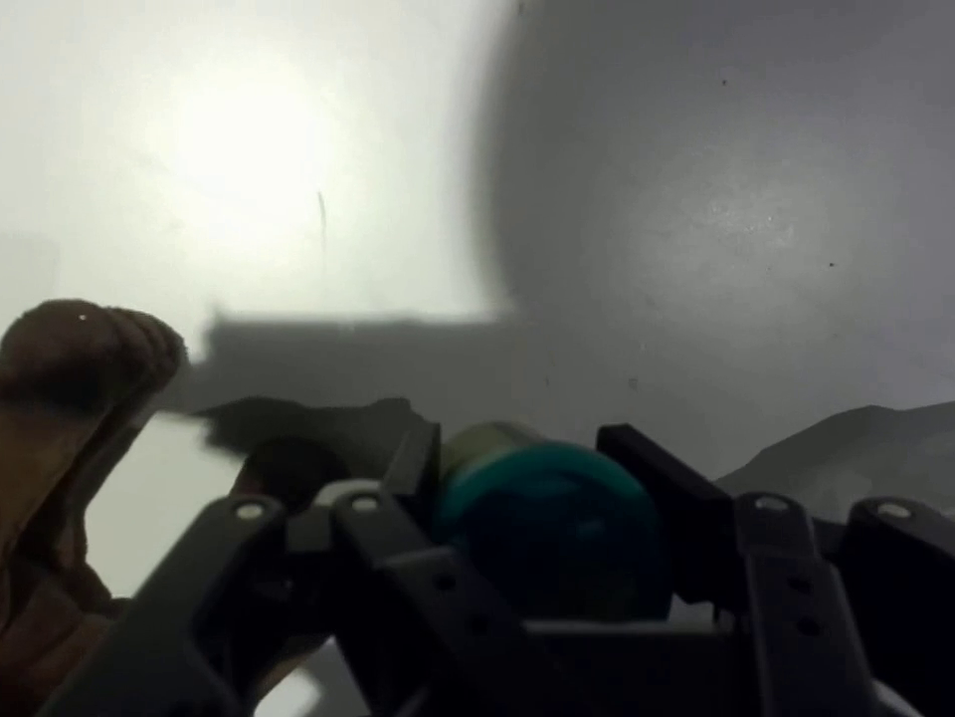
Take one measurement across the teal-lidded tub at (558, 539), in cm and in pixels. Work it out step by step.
Physical size ~ 4.5 cm
Edges: (437, 497), (672, 564)
Size in pixels = sqrt((672 - 437)**2 + (564 - 497)**2) = 244 px
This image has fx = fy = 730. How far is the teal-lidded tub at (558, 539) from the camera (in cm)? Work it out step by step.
Depth = focal length * physical size / size in pixels = 730 * 4.5 / 244 = 13.5 cm
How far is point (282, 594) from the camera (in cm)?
10.6
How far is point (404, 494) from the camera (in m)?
0.130
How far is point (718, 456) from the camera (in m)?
0.237
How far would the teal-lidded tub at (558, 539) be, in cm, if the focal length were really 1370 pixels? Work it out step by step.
Depth = focal length * physical size / size in pixels = 1370 * 4.5 / 244 = 25.3 cm
